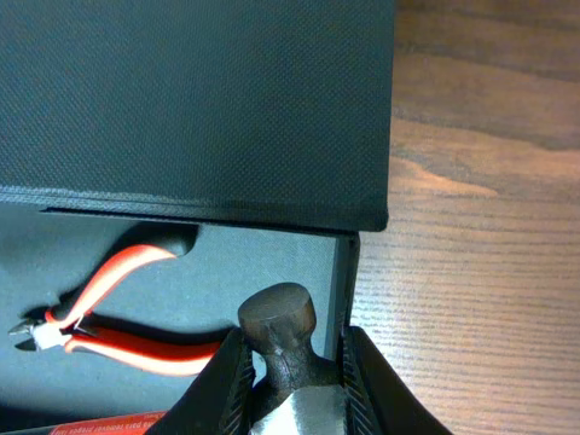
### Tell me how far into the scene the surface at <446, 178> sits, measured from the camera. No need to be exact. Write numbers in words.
six inches

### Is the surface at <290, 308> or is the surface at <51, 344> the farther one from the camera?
the surface at <51, 344>

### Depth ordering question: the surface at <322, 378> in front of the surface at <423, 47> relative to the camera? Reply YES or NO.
YES

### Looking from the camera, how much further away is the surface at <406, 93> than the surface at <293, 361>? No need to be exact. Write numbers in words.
three inches

